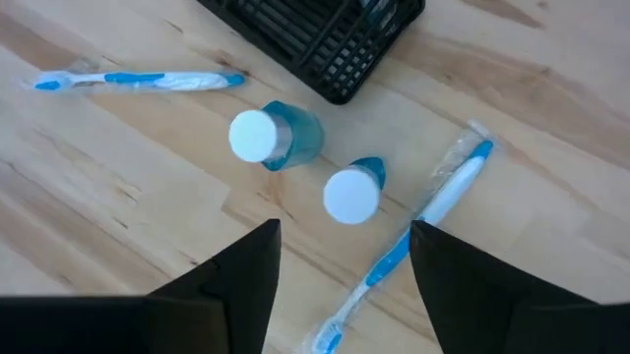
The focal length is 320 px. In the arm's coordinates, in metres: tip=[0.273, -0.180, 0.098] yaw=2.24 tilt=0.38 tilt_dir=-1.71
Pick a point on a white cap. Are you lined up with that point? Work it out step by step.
White cap: at (350, 190)
Where the gripper would land: (354, 220)
Offset right in the picture ~ -0.001 m
Offset up in the picture ~ 0.012 m
Picture right, in the arm's axes = (cos(yaw), sin(yaw)) = (cos(2.24), sin(2.24)) = (-0.620, 0.784)
Picture up, in the arm's axes = (-sin(yaw), cos(yaw)) = (-0.784, -0.620)
Move = offset right * picture right + offset up * picture up = -0.001 * (-0.620, 0.784) + 0.012 * (-0.784, -0.620) = (-0.009, -0.008) m
New position = tip + move = (0.273, -0.180) + (-0.009, -0.008) = (0.264, -0.188) m
Length of the move = sqrt((-0.009)**2 + (-0.008)**2) = 0.012 m
Lined up (within 0.02 m)? 0.012 < 0.02, so yes
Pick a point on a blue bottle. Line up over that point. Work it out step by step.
Blue bottle: at (277, 133)
Where the gripper would land: (354, 220)
Offset right in the picture ~ -0.033 m
Offset up in the picture ~ 0.035 m
Picture right, in the arm's axes = (cos(yaw), sin(yaw)) = (cos(2.24), sin(2.24)) = (-0.620, 0.784)
Picture up, in the arm's axes = (-sin(yaw), cos(yaw)) = (-0.784, -0.620)
Move = offset right * picture right + offset up * picture up = -0.033 * (-0.620, 0.784) + 0.035 * (-0.784, -0.620) = (-0.007, -0.048) m
New position = tip + move = (0.273, -0.180) + (-0.007, -0.048) = (0.266, -0.228) m
Length of the move = sqrt((-0.007)**2 + (-0.048)**2) = 0.049 m
Lined up before moving (within 0.02 m)? 0.049 >= 0.02, so no
